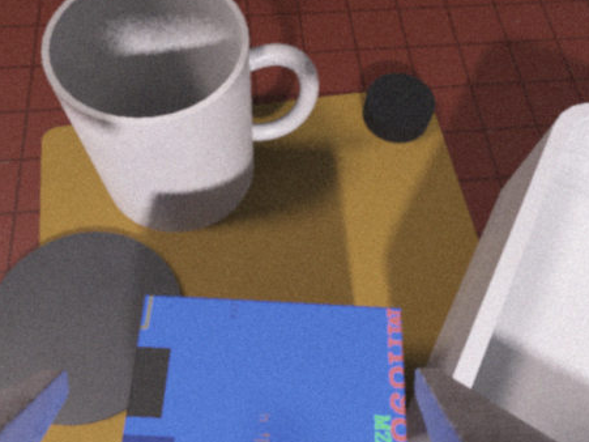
In camera coordinates, the mug at (161, 73) has a depth of 13 inches.
The straight-line distance between the box at (265, 394) and the mug at (161, 73) is 8 inches.
Between the cap at (398, 107) and the coaster at (75, 319), the one that lies farther from the camera is the cap.
Along the camera's viewing axis, point (545, 59) is 15 inches out.
The image puts the box at (265, 394) at a depth of 7 inches.
Point (503, 62) is at a depth of 15 inches.
In camera coordinates, point (72, 154) has a depth of 13 inches.
